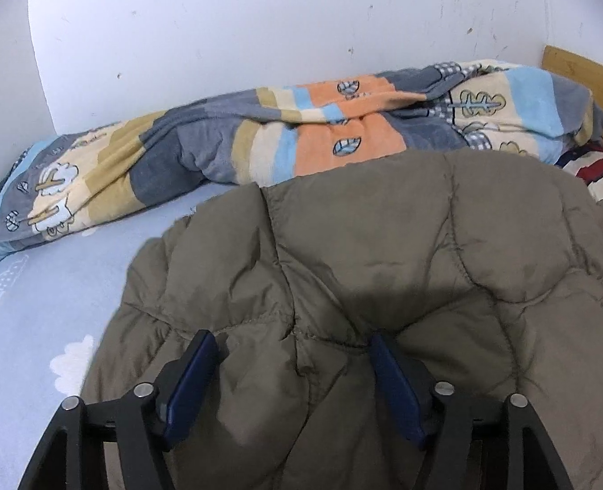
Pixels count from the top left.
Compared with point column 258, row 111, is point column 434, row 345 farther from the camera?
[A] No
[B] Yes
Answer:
A
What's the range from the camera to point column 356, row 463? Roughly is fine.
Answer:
3 inches
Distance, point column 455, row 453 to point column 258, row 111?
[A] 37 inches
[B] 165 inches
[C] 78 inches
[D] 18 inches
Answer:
D
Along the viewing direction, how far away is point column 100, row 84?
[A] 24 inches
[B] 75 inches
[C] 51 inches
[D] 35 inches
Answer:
A
